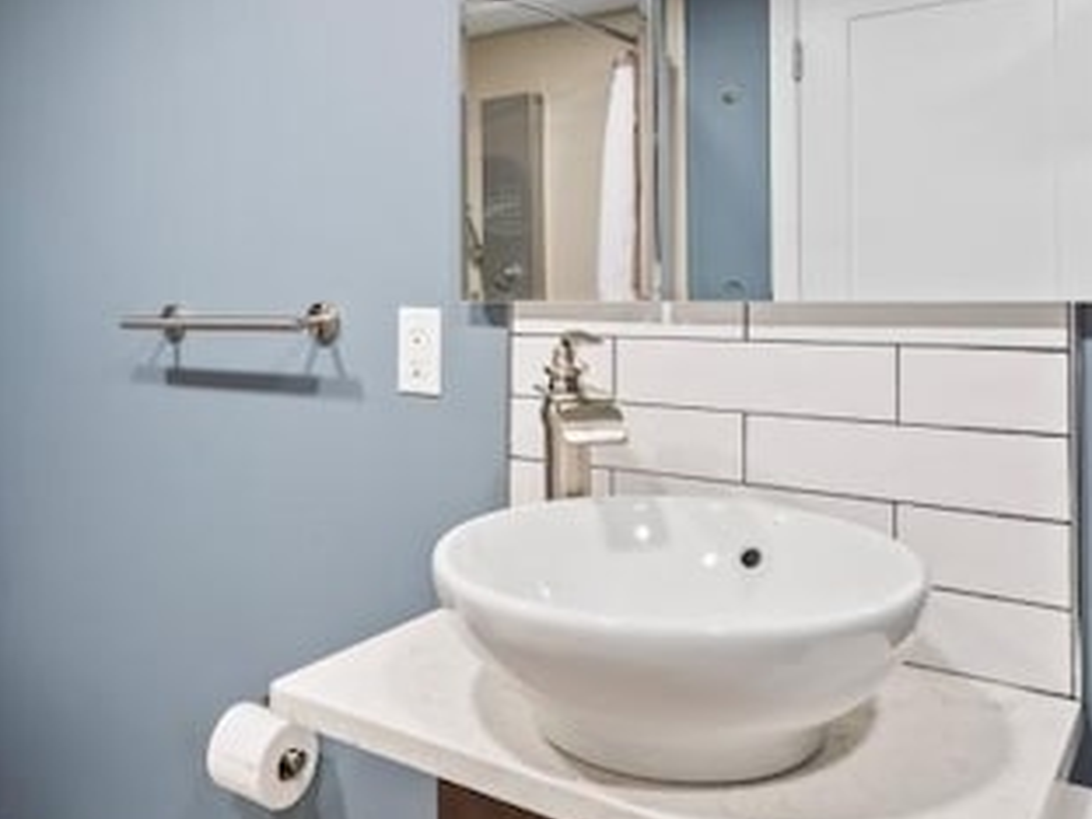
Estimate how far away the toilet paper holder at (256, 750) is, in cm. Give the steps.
Edges: (211, 731), (313, 782)
Actual size: about 16.6 cm
Apparent size = sqrt((313 - 211)^2 + (782 - 731)^2) = 114 px
Focal length: about 1060 px
Depth = focal length * actual size / apparent size = 1060 * 16.6 / 114 = 154.4 cm
